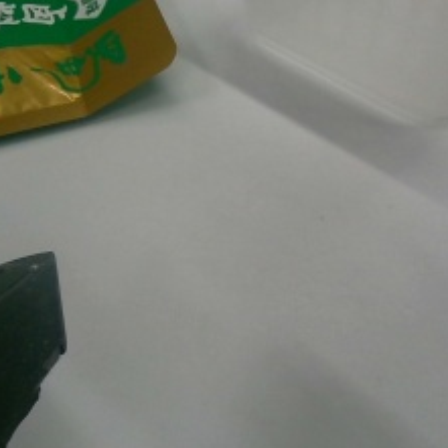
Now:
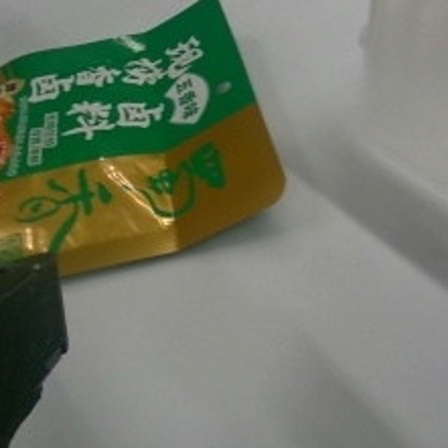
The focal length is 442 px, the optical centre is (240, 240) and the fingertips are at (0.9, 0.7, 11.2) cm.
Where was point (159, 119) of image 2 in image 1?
[63, 18]
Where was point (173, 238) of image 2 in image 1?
[81, 106]
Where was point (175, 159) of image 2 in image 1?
[80, 47]
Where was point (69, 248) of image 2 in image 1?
out of view
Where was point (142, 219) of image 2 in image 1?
[52, 96]
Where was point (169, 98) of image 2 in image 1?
[72, 0]
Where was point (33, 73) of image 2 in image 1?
out of view
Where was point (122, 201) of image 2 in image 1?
[32, 81]
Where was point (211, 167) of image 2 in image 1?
[113, 48]
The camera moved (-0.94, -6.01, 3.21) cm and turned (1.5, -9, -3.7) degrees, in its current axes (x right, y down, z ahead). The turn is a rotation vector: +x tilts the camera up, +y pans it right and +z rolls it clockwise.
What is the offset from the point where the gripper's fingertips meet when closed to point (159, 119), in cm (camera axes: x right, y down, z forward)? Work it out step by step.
Match in image 1: (63, 18)
Lens distortion: small
Without the rotation = (63, 18) rotated by (-1.5, 9, 3.7) degrees = (154, 34)
Disparity in y = 34 - 119 = -85 px
Pixels from centre = 34 - 240 = -206 px
Depth = (focal length * move down - pixels from centre * move ahead) / disparity = (442 * (-6.01) - (-206) * 3.21) / (-85) = (-2656.42 - (-661.26)) / (-85) = -1995.16 / (-85) = 23.5 cm
Right of the camera = (x - centre x) * depth / focal length = (159 - 240) * 23.5 / 442 = -4.3 cm
Down from the camera = (y - centre y) * depth / focal length = (119 - 240) * 23.5 / 442 = -6.4 cm
Offset = (right, down, depth) - fingertips = (-4.3, -6.4, 23.5) - (0.9, 0.7, 11.2) = (-5.2, -7.1, 12.3) cm
Between the fingers? no
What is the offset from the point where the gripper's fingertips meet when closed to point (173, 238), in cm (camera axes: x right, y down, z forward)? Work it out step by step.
Match in image 1: (81, 106)
Lens distortion: small
Without the rotation = (81, 106) rotated by (-1.5, 9, 3.7) degrees = (165, 116)
Disparity in y = 116 - 238 = -122 px
Pixels from centre = 116 - 240 = -124 px
Depth = (focal length * move down - pixels from centre * move ahead) / disparity = (442 * (-6.01) - (-124) * 3.21) / (-122) = (-2656.42 - (-398.04)) / (-122) = -2258.38 / (-122) = 18.5 cm
Right of the camera = (x - centre x) * depth / focal length = (173 - 240) * 18.5 / 442 = -2.8 cm
Down from the camera = (y - centre y) * depth / focal length = (238 - 240) * 18.5 / 442 = -0.1 cm
Offset = (right, down, depth) - fingertips = (-2.8, -0.1, 18.5) - (0.9, 0.7, 11.2) = (-3.7, -0.8, 7.3) cm
Between the fingers? no
